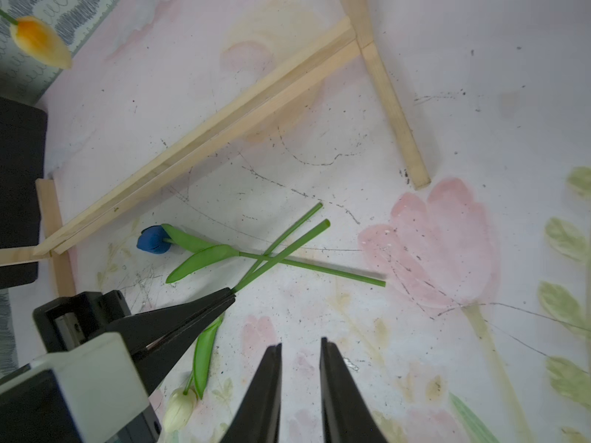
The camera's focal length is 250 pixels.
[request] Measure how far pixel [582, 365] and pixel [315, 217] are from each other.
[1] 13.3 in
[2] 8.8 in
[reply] 2
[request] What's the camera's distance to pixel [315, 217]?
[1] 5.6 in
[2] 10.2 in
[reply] 2
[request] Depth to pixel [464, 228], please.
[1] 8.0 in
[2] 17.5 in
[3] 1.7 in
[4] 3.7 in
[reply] 1
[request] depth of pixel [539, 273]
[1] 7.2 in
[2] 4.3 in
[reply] 1
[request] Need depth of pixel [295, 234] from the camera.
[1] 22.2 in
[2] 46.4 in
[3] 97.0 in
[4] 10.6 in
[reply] 4
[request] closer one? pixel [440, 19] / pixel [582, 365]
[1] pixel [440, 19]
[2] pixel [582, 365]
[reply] 2
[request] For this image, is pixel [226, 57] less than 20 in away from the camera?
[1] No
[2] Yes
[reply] 2
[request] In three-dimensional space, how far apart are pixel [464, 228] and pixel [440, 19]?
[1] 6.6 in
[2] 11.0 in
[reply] 1
